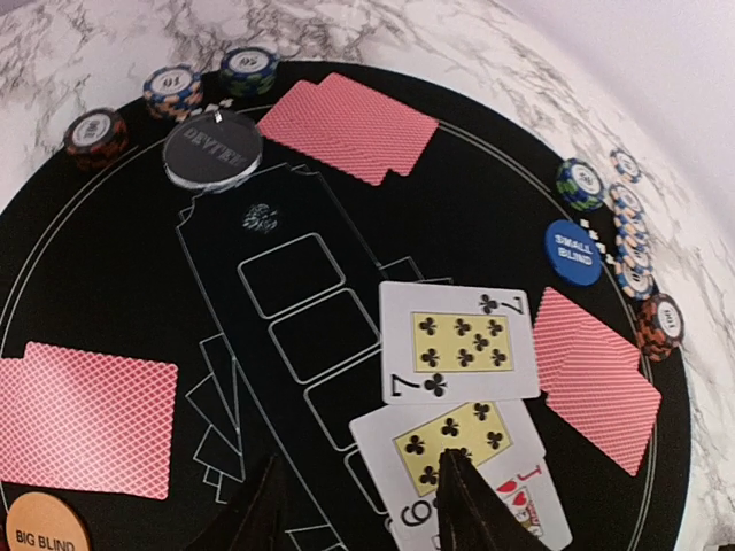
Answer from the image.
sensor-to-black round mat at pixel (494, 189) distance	25 centimeters
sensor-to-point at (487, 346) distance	20 centimeters
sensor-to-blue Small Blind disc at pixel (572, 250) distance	24 centimeters
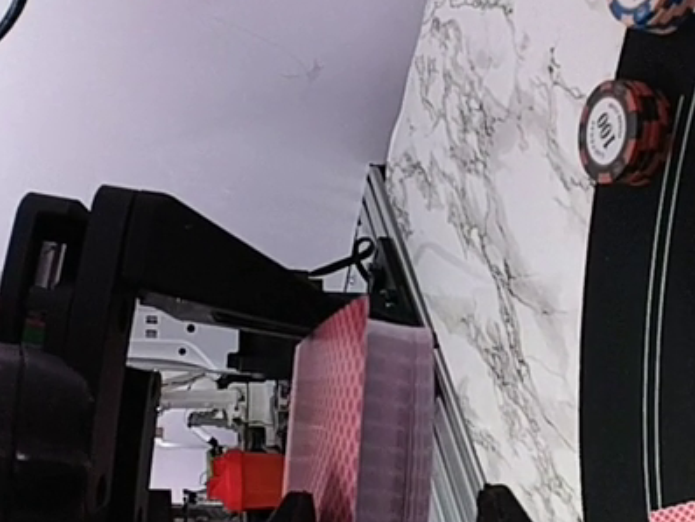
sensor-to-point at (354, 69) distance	60 centimeters
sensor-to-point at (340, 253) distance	75 centimeters
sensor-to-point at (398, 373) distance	10 centimeters
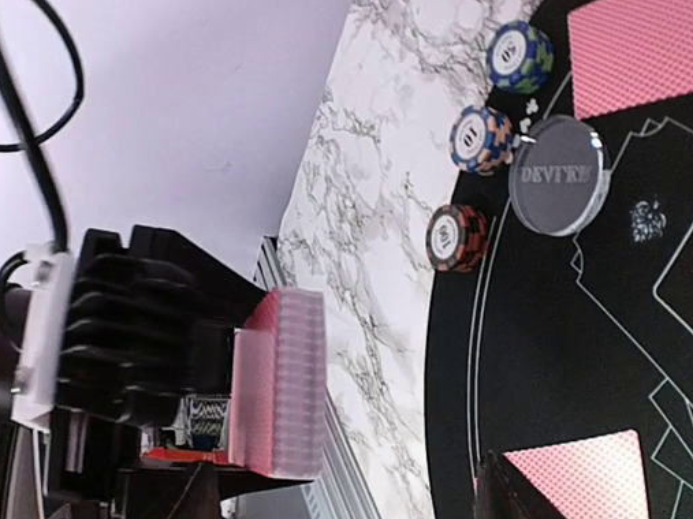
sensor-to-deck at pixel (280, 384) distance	14 centimeters
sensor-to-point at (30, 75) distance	47 centimeters
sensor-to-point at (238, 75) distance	56 centimeters
